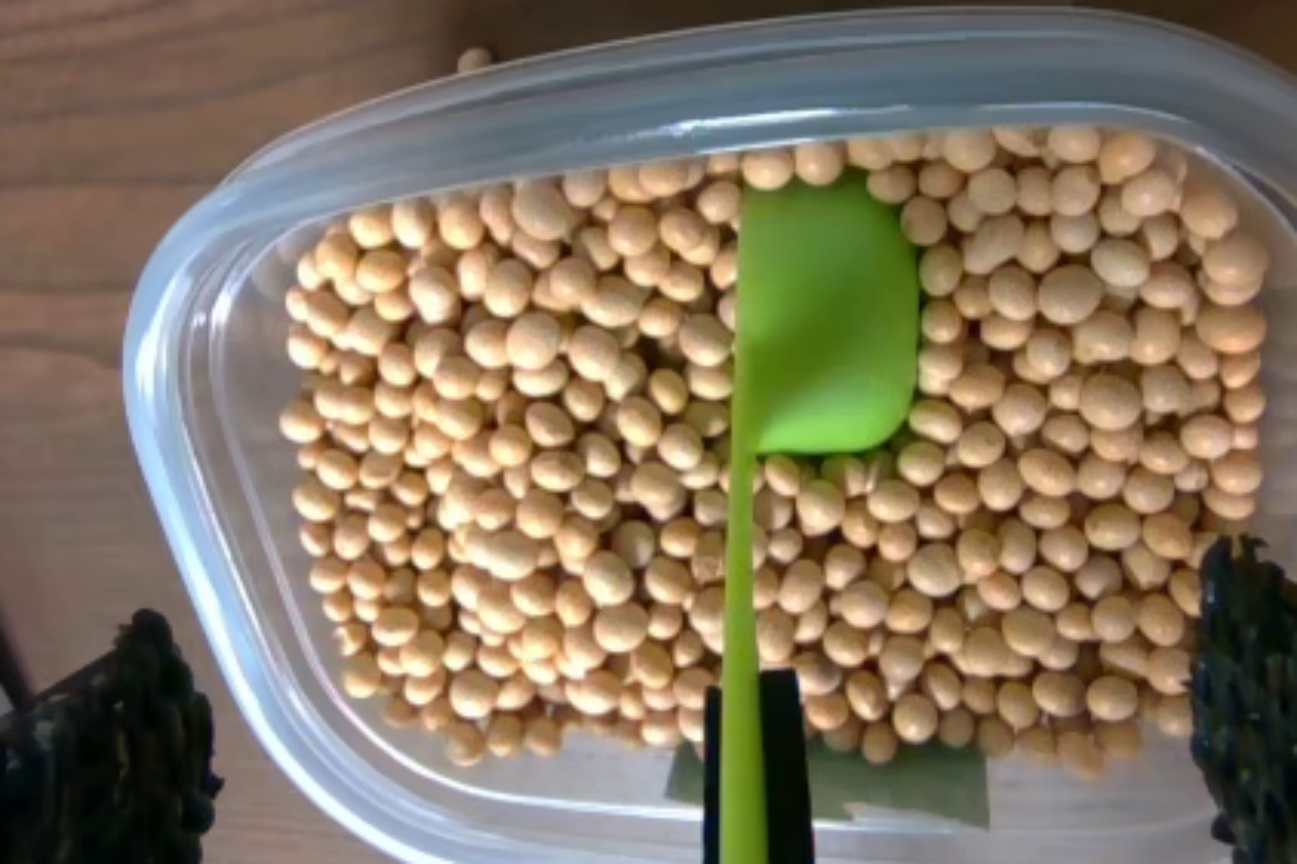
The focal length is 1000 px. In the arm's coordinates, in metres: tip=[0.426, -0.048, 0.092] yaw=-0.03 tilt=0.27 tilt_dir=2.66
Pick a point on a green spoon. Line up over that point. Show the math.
Green spoon: pixel (825, 385)
Where the gripper would land: (750, 462)
Error right in the image: about 0.011 m
Error up in the image: about 0.013 m
Image right, in the arm's axes = (cos(yaw), sin(yaw)) = (cos(-0.03), sin(-0.03)) = (1.000, -0.030)
Image up, in the arm's axes = (-sin(yaw), cos(yaw)) = (0.030, 1.000)
Move = error right * image right + error up * image up = 0.011 * (1.000, -0.030) + 0.013 * (0.030, 1.000) = (0.011, 0.013) m
Goal = tip + move = (0.426, -0.048) + (0.011, 0.013) = (0.437, -0.035) m
Length of the move = sqrt(0.011^2 + 0.013^2) = 0.017 m
Lined up before the move (within 0.02 m)? 0.017 < 0.02, so yes
